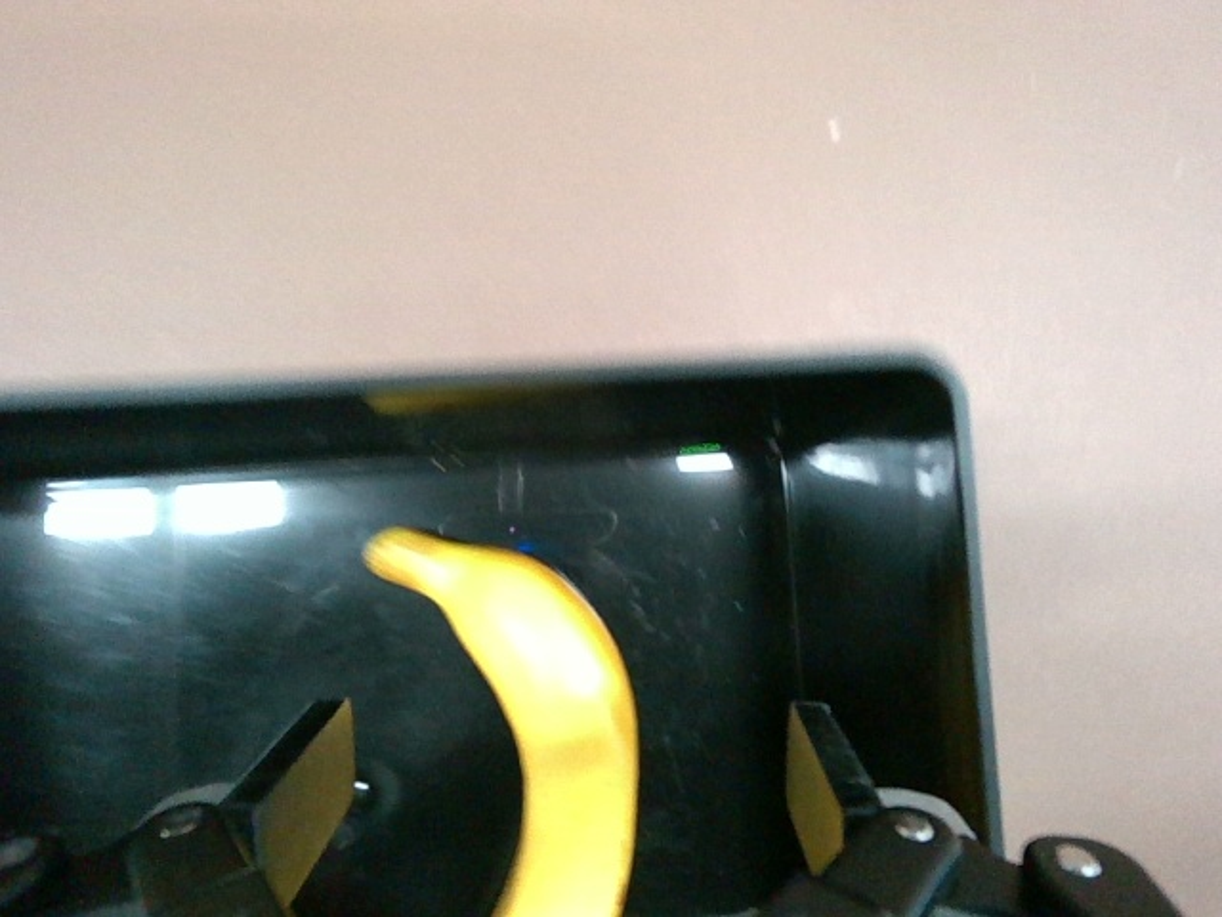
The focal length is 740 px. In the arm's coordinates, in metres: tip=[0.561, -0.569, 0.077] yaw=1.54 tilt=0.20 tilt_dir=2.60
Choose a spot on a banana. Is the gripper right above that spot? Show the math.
Banana: at (545, 715)
Going straight down, the gripper lands at: (567, 718)
Offset right in the image ≈ -0.005 m
Offset up in the image ≈ 0.001 m
Image right, in the arm's axes = (cos(yaw), sin(yaw)) = (cos(1.54), sin(1.54)) = (0.031, 1.000)
Image up, in the arm's axes = (-sin(yaw), cos(yaw)) = (-1.000, 0.031)
Move = offset right × image right + offset up × image up = -0.005 × (0.031, 1.000) + 0.001 × (-1.000, 0.031) = (-0.001, -0.005) m
Goal = tip + move = (0.561, -0.569) + (-0.001, -0.005) = (0.560, -0.574) m
Length of the move = √((-0.001)² + (-0.005)²) = 0.005 m
Lined up (within 0.02 m)? 0.005 < 0.02, so yes
